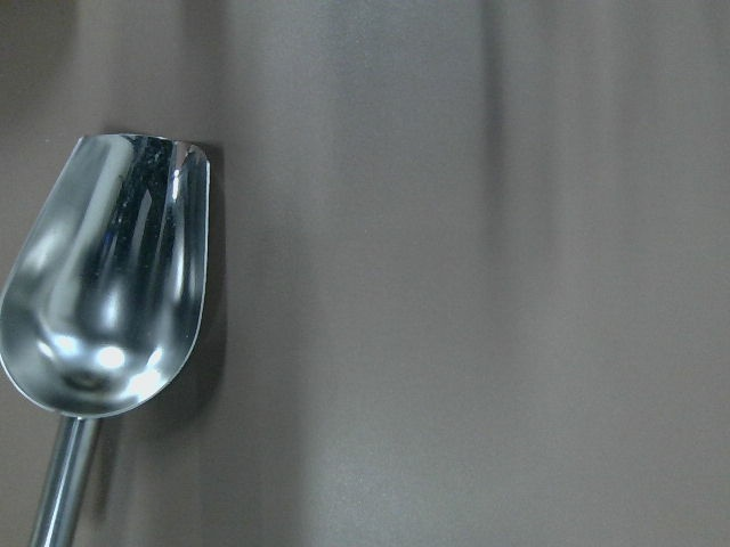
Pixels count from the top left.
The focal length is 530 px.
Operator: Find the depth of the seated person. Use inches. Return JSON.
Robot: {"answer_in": null}
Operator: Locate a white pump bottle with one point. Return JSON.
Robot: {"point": null}
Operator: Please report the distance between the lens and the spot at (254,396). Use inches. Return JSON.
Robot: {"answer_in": 11.4}
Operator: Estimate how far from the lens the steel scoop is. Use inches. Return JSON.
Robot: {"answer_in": 10.1}
